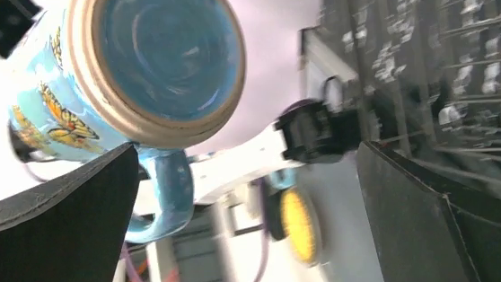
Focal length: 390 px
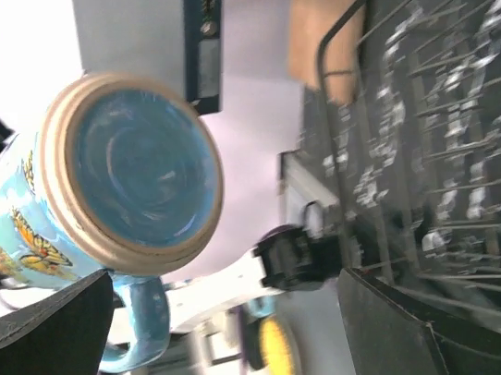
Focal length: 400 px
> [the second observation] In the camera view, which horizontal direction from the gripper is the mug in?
left
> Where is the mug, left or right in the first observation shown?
left
